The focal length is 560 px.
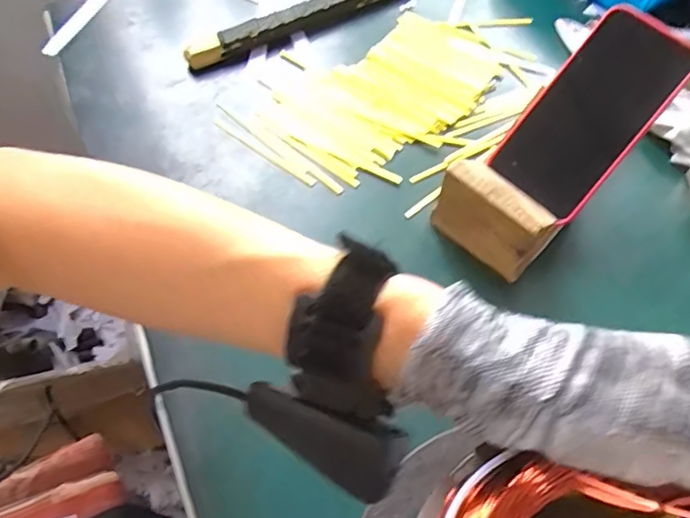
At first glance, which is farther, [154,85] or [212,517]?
[154,85]

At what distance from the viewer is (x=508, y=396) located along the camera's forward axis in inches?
7.25

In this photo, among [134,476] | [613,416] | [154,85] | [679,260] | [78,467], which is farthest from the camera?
[134,476]

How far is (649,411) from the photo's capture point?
0.17 meters

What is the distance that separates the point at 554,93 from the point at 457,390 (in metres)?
0.32

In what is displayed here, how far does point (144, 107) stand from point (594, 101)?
1.215 feet

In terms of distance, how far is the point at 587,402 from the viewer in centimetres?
17.3

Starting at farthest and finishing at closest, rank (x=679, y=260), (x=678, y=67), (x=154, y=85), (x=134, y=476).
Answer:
(x=134, y=476), (x=154, y=85), (x=679, y=260), (x=678, y=67)

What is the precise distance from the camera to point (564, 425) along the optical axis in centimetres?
17.4

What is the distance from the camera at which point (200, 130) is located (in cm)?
47.8

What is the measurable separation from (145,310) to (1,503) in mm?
418

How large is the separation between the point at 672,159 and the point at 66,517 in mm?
641

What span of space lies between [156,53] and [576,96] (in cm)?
37.0

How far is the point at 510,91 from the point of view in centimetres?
53.2

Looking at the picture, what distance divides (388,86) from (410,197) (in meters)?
0.12

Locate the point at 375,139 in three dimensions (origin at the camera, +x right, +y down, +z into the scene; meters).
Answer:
(0.027, -0.104, 0.482)

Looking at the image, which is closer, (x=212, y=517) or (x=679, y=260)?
(x=212, y=517)

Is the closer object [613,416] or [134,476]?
[613,416]

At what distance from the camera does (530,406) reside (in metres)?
0.18

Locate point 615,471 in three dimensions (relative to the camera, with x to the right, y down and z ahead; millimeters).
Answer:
(85, 66, 171)

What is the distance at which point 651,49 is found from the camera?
0.40m

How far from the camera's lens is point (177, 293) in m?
0.24

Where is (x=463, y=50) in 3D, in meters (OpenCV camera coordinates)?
(0.120, -0.210, 0.552)
